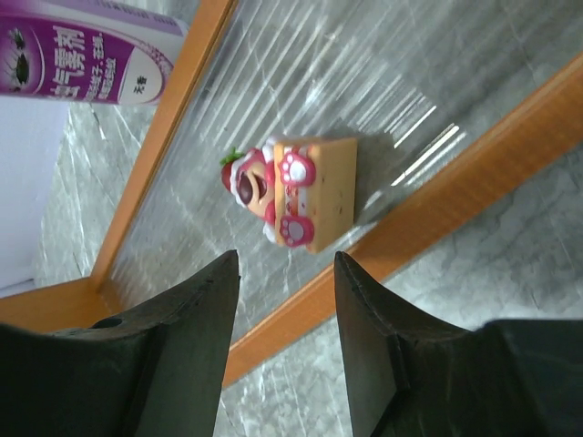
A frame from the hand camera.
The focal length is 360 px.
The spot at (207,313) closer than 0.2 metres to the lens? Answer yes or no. Yes.
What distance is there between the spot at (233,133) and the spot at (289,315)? 0.125 metres.
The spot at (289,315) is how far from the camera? 0.195 metres.
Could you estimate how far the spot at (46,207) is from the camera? 0.580 metres.
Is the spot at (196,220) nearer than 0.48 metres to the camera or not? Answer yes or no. Yes.
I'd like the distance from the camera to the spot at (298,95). 0.200 metres.
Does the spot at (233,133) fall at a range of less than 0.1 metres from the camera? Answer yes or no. No.
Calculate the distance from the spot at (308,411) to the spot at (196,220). 0.162 metres.
